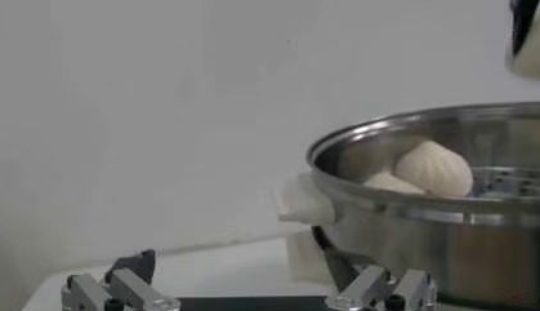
Input: Point (366, 115) is how far from the camera? Roughly is fine. Write numbers in words.
Output: seven hundred nineteen millimetres
Input: Point (529, 31) is how far from the camera? Roughly is fine. Write numbers in words.
Output: three hundred twenty-three millimetres
Input: Point (300, 44) is how far from the camera? Roughly is fine. Write numbers in words.
Output: six hundred seventy-five millimetres
Input: Point (197, 12) is how far from the camera? Roughly is fine. Write numbers in words.
Output: six hundred forty millimetres
Input: Point (331, 23) is how far from the camera? Roughly is fine. Write numbers in words.
Output: six hundred seventy-three millimetres
Input: Point (212, 7) is how far from the camera? Roughly is fine. Write numbers in words.
Output: six hundred forty-one millimetres
Input: How far is point (250, 116) from me, looking through this camera? Roughly is fine. Write numbers in words.
Output: six hundred ninety-two millimetres
